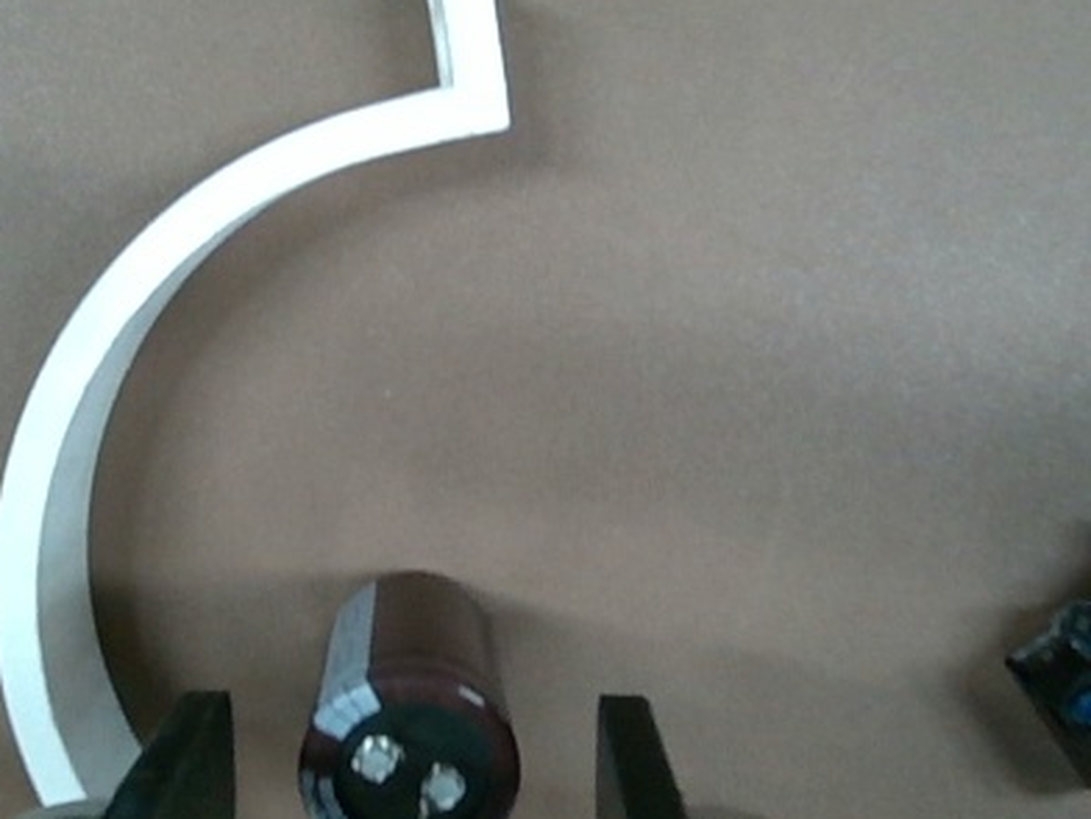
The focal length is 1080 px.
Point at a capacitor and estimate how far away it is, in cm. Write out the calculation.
Location: (410, 756)
Edges: (305, 744), (501, 701)
Span in the image = sqrt((501 - 305)^2 + (744 - 701)^2) = 201 px
Physical span ≈ 2.7 cm
Depth = focal length * physical span / span in the image = 1080 * 2.7 / 201 = 14.5 cm
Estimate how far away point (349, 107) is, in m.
0.177
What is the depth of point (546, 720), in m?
0.192
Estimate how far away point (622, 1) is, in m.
0.177
